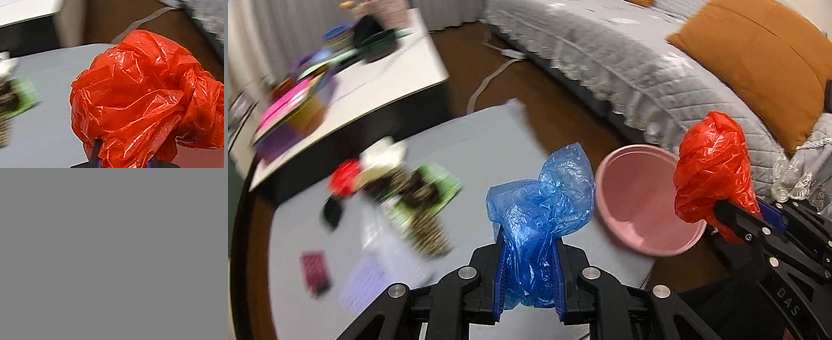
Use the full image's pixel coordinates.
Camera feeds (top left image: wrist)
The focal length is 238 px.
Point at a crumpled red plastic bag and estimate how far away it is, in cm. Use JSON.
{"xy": [150, 99], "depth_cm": 11.4}
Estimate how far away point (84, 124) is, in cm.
11.6
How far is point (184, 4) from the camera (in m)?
1.189
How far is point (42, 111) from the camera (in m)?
0.418
